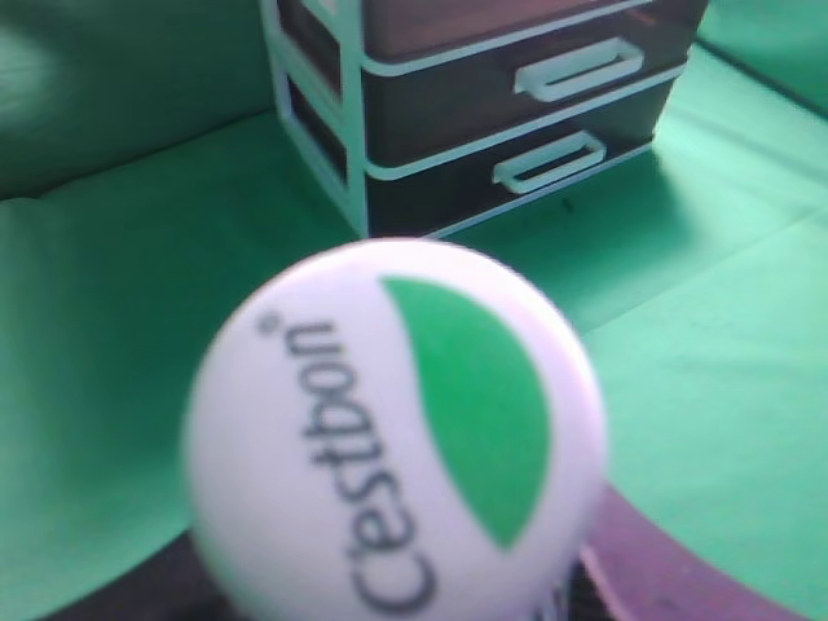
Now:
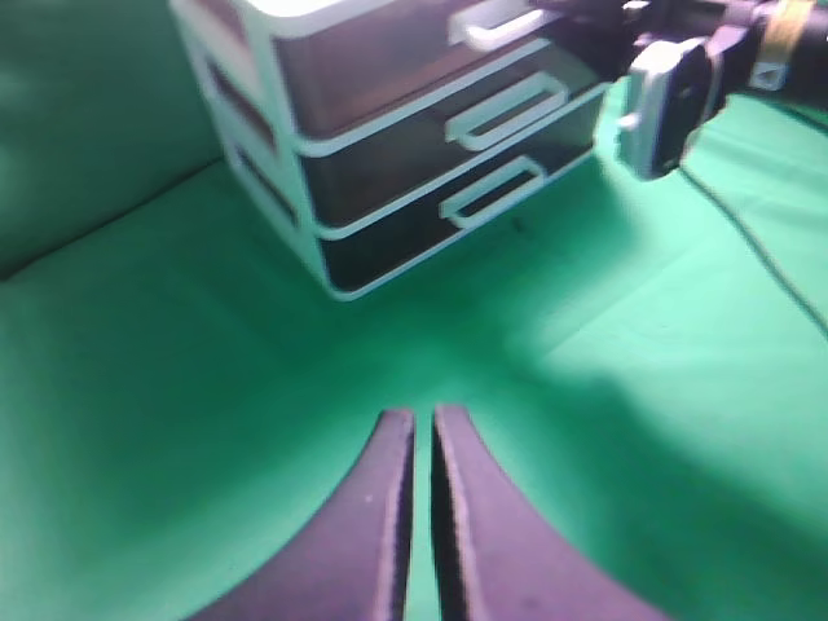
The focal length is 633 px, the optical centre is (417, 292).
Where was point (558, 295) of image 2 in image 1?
[606, 277]
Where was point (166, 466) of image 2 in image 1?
[180, 394]
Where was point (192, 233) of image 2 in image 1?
[233, 176]
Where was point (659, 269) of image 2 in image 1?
[714, 264]
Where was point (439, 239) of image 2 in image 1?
[487, 207]
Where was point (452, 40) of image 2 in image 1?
out of view
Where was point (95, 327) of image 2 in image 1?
[123, 253]
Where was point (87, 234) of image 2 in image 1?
[127, 166]
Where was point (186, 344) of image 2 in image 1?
[215, 280]
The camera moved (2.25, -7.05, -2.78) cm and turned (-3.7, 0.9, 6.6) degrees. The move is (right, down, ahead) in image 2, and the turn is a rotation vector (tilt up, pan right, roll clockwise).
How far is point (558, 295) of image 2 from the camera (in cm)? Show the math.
Match in image 1: (606, 277)
Lens distortion: small
Corrected for the turn = (606, 277) rotated by (3.7, -0.9, -6.6) degrees = (591, 215)
Shift in y = 215 - 295 = -80 px
Pixels from centre = 215 - 292 = -77 px
Depth = (focal length × move down - pixels from centre × move ahead) / shift = (633 × (-7.05) - (-77) × (-2.78)) / (-80) = (-4462.65 - 214.06) / (-80) = -4676.71 / (-80) = 58.5 cm
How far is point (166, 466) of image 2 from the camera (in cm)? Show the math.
Match in image 1: (180, 394)
Lens distortion: small
Corrected for the turn = (180, 394) rotated by (3.7, -0.9, -6.6) degrees = (182, 380)
Shift in y = 380 - 466 = -86 px
Pixels from centre = 380 - 292 = 88 px
Depth = (focal length × move down - pixels from centre × move ahead) / shift = (633 × (-7.05) - 88 × (-2.78)) / (-86) = (-4462.65 - (-244.64)) / (-86) = -4218.01 / (-86) = 49.0 cm
